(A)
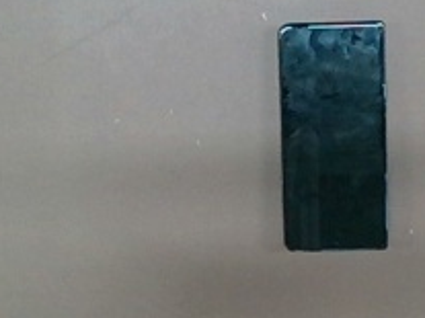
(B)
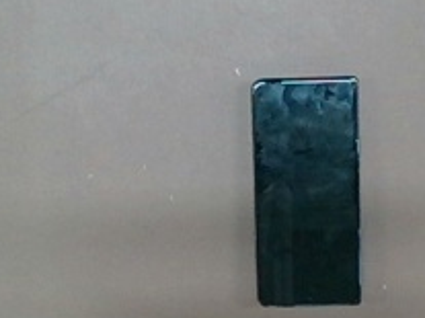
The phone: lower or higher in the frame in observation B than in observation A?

lower

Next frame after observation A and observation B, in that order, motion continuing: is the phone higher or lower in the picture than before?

lower

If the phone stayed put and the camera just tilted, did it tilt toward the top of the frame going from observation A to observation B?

yes

